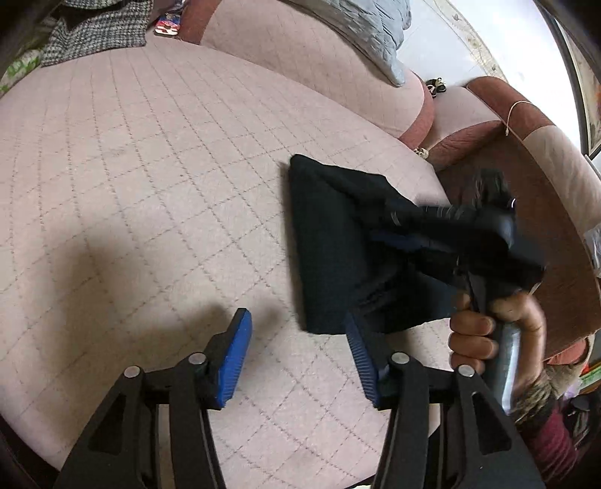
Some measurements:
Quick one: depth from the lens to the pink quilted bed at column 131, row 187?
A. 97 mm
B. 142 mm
B
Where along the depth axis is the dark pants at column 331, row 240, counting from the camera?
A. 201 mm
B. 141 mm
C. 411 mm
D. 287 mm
A
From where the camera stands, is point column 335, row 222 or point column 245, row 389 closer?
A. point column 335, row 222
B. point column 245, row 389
B
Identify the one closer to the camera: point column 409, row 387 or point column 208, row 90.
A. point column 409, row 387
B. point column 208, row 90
A
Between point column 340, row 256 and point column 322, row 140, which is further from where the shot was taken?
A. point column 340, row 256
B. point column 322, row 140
B
